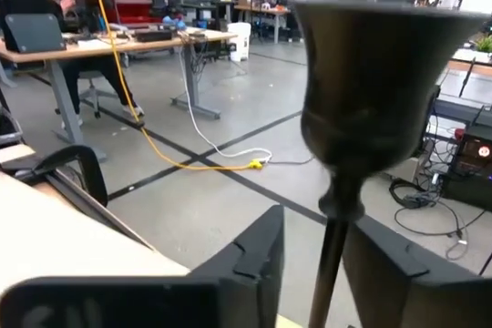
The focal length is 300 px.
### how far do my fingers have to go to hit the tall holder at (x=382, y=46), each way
Right: 7 mm, up: 57 mm, back: 39 mm

